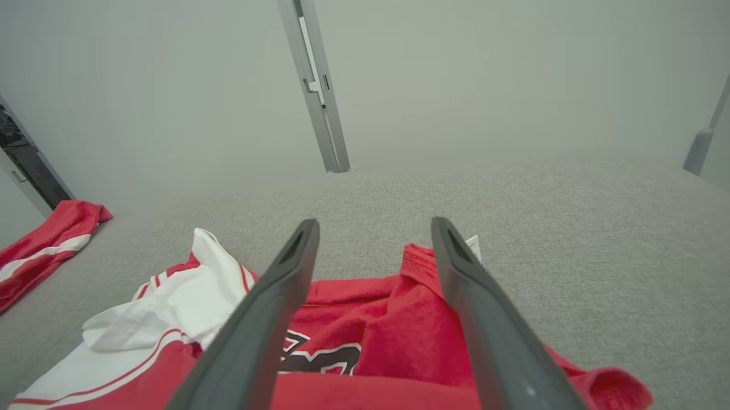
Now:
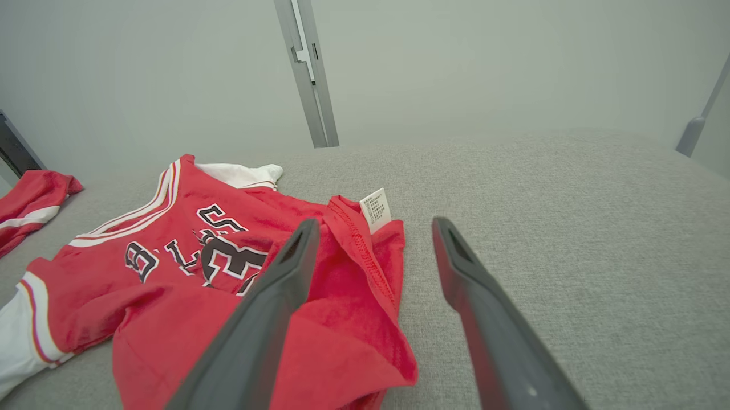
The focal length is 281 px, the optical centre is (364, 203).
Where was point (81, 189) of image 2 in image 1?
[110, 217]
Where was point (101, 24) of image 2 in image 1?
[128, 63]
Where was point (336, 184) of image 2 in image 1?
[350, 210]
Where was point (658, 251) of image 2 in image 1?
[661, 271]
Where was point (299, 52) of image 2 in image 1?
[311, 83]
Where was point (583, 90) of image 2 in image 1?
[586, 108]
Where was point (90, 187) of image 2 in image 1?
[119, 215]
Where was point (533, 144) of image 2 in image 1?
[537, 166]
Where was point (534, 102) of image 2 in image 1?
[539, 121]
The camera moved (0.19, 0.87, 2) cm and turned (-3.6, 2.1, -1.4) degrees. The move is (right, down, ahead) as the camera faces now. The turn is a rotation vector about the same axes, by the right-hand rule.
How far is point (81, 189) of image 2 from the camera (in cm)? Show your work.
Same point in image 1: (110, 217)
Lens distortion: too large to triangulate
Estimated depth ≈ 47.6 cm
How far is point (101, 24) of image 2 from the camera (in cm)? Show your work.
Same point in image 1: (128, 63)
Lens distortion: too large to triangulate
Estimated depth ≈ 65.8 cm
